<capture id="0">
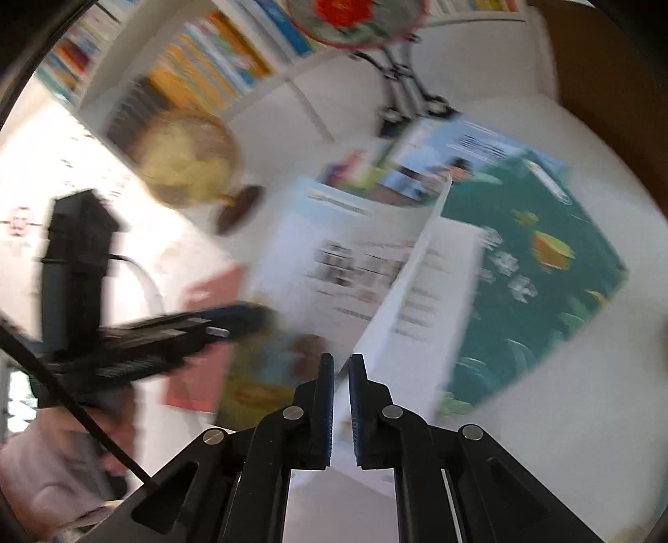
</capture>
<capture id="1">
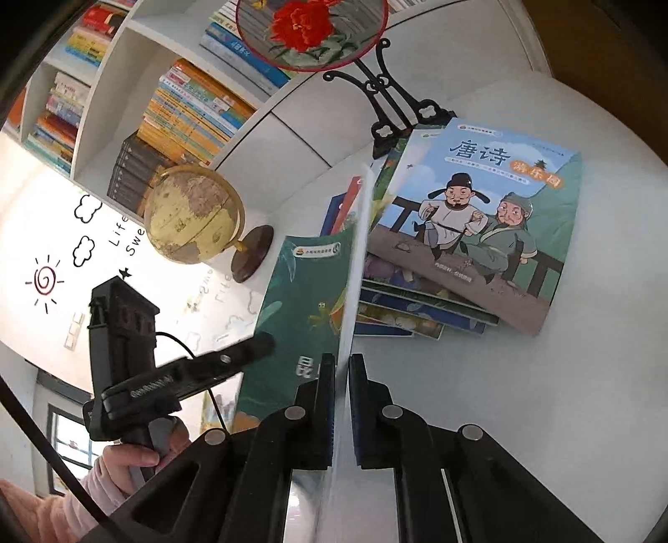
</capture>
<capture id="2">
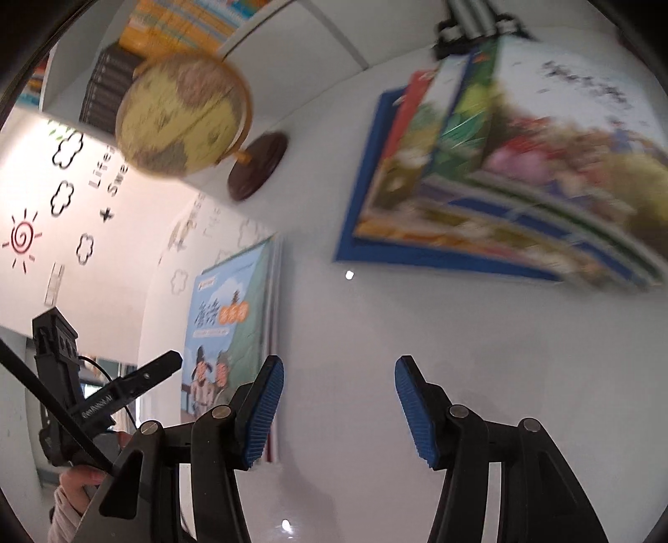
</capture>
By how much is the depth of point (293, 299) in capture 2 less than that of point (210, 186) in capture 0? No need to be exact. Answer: 0.14 m
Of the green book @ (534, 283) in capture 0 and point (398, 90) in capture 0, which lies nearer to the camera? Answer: the green book @ (534, 283) in capture 0
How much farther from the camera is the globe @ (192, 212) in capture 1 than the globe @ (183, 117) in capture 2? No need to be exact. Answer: 0.15 m
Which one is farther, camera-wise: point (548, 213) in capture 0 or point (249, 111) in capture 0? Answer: point (249, 111) in capture 0
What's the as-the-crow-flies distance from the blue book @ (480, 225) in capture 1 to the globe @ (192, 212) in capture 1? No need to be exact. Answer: roughly 0.38 m
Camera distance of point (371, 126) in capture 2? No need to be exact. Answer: roughly 0.23 m
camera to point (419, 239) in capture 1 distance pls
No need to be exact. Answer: roughly 0.20 m
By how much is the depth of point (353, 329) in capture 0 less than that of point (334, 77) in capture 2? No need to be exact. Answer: 0.11 m
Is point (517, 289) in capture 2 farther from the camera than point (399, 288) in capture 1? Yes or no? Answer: no
